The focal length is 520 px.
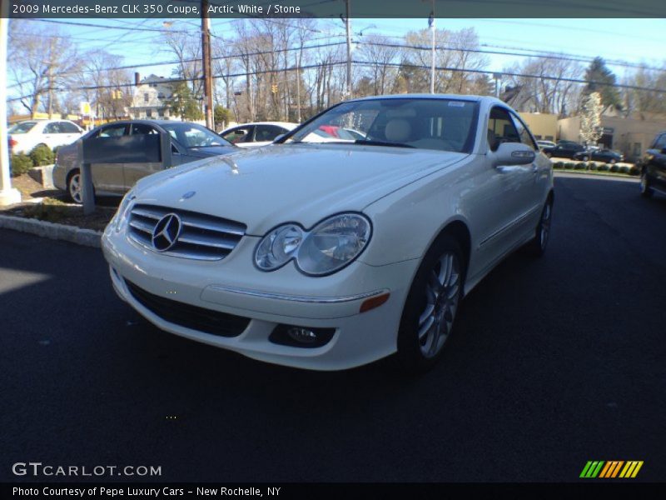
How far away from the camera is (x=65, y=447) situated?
215 centimetres

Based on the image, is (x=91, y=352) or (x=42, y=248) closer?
(x=91, y=352)

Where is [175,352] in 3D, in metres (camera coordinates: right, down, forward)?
(-0.90, 0.59, 2.98)

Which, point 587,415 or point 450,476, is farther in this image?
point 587,415

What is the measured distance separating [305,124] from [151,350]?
2147mm

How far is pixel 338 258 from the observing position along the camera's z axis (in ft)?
7.34

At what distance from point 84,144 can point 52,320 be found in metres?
3.45

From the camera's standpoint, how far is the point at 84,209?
6.40 meters

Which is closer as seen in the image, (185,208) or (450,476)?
(450,476)

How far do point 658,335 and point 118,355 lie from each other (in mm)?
3429

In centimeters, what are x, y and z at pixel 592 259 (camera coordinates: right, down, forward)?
(275, 10, 552)

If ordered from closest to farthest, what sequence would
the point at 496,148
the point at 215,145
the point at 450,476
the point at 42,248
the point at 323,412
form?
1. the point at 450,476
2. the point at 323,412
3. the point at 496,148
4. the point at 42,248
5. the point at 215,145

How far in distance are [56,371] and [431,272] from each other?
6.76 feet

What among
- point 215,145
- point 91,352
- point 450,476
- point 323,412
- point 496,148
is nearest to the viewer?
point 450,476

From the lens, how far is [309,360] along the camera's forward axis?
2.25 m

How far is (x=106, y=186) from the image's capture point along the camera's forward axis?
751cm

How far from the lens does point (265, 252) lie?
2.29 meters

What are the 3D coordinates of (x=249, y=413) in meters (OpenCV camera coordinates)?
(-0.39, 0.76, 2.42)

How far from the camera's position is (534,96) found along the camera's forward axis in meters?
76.5

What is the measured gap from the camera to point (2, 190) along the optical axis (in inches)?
301

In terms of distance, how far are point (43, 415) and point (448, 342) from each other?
7.11 feet

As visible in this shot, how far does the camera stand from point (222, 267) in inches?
90.9

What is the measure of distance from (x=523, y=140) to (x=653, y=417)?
2.91 meters
